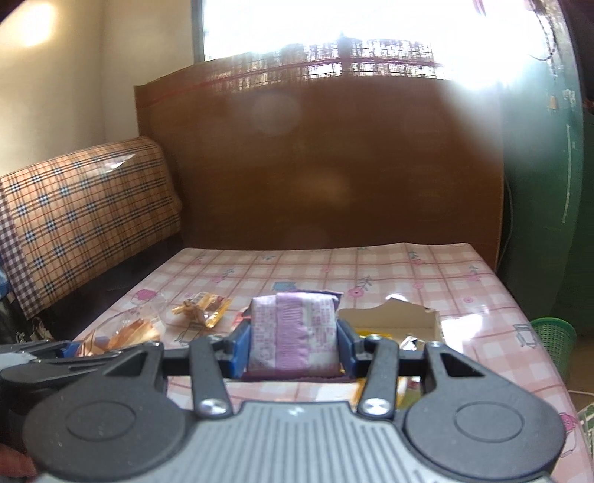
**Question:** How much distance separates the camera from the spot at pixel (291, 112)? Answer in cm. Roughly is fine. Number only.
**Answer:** 96

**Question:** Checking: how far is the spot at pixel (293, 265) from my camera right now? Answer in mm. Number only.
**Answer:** 615

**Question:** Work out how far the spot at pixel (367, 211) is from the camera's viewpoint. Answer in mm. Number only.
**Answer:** 1033

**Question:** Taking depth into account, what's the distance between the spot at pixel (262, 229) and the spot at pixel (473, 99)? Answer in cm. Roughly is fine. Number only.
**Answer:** 103

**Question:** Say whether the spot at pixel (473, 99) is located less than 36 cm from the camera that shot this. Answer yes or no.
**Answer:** No.

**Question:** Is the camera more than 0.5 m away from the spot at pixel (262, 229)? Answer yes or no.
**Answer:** Yes.

